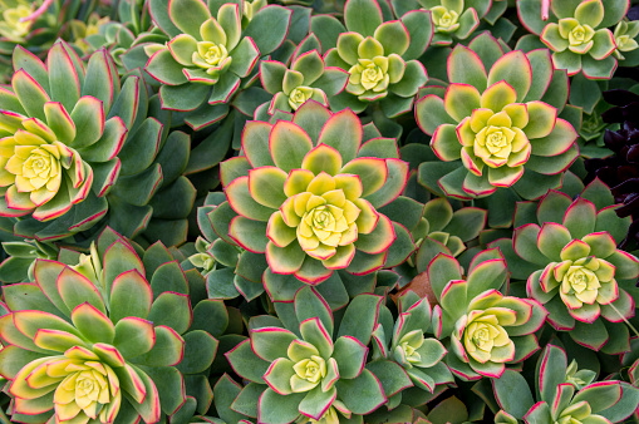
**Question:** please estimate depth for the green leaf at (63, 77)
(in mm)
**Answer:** 666 mm

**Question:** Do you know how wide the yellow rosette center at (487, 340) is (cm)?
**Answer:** 3.9 cm

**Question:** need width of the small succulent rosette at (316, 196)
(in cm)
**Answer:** 14.6 cm

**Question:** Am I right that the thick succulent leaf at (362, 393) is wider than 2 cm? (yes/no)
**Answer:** yes

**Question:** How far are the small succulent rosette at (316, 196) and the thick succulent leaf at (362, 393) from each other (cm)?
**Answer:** 14.6 cm

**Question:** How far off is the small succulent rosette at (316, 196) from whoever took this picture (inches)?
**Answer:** 23.4 in

